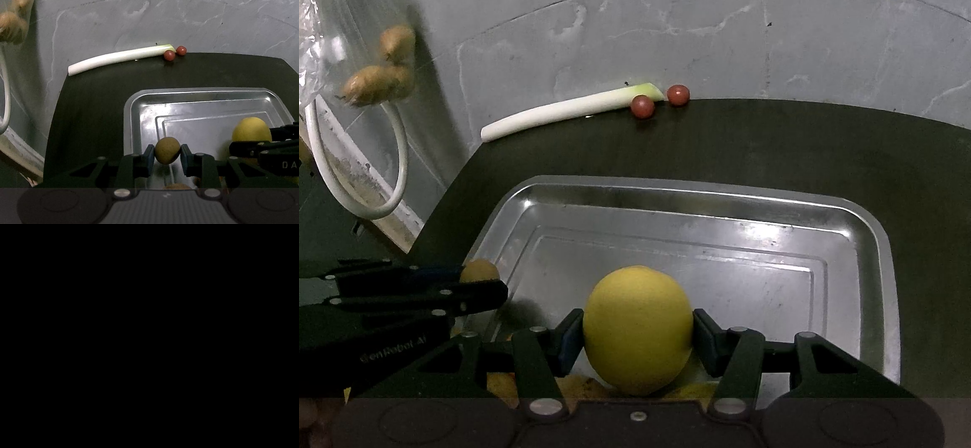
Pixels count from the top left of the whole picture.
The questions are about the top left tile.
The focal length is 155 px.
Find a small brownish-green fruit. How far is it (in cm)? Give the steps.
Pixel: (167, 150)
Edges: (159, 162), (175, 138)
Apparent span = √((175 − 159)² + (162 − 138)²) = 29 px
Real span ≈ 2.9 cm
Depth = focal length × real span ÷ apparent span = 155 × 2.9 ÷ 29 = 15.5 cm
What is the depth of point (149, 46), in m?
0.329
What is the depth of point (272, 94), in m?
0.276
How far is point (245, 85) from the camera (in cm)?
31.0
